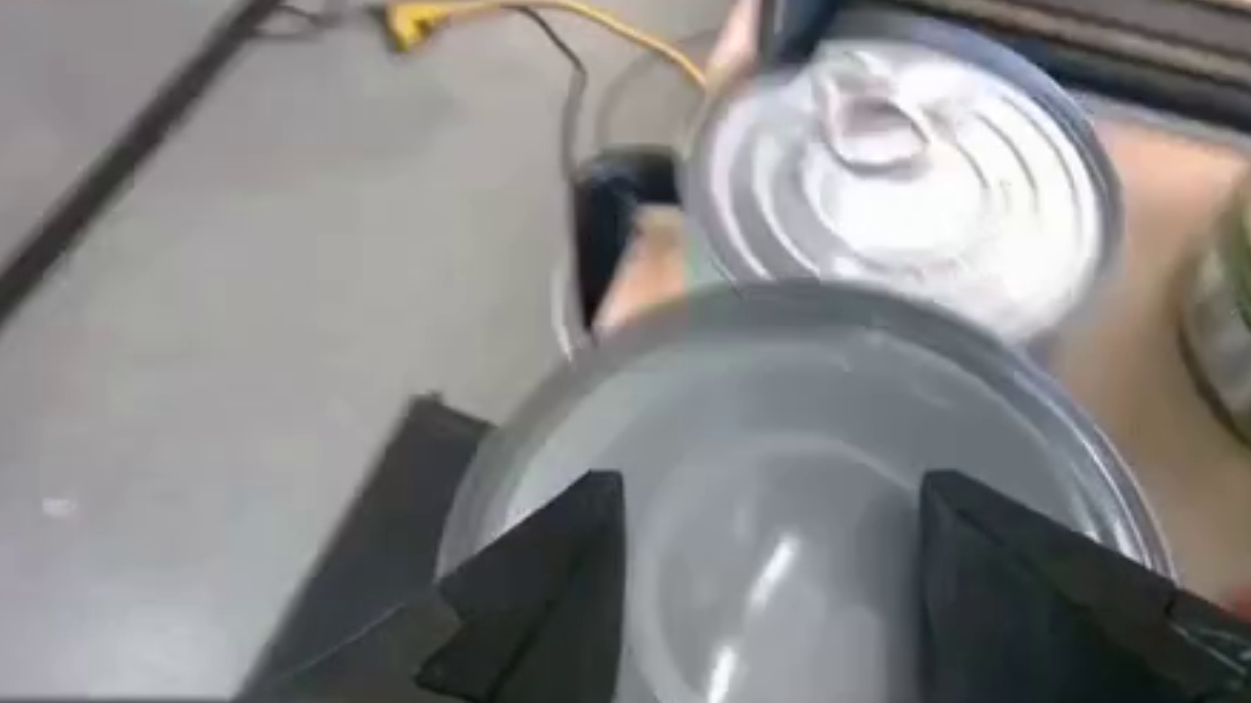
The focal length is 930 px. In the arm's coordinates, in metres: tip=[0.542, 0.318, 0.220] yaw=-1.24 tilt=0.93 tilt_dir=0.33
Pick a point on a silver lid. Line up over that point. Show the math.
Silver lid: at (812, 441)
Where the gripper would land: (776, 509)
Offset right in the picture ≈ 0.004 m
Offset up in the picture ≈ 0.007 m
Picture right, in the arm's axes = (cos(yaw), sin(yaw)) = (cos(-1.24), sin(-1.24)) = (0.325, -0.946)
Picture up, in the arm's axes = (-sin(yaw), cos(yaw)) = (0.946, 0.325)
Move = offset right × picture right + offset up × picture up = 0.004 × (0.325, -0.946) + 0.007 × (0.946, 0.325) = (0.008, -0.002) m
New position = tip + move = (0.542, 0.318) + (0.008, -0.002) = (0.550, 0.316) m
Length of the move = √(0.008² + (-0.002)²) = 0.008 m
Lined up before the move (within 0.02 m)? 0.008 < 0.02, so yes
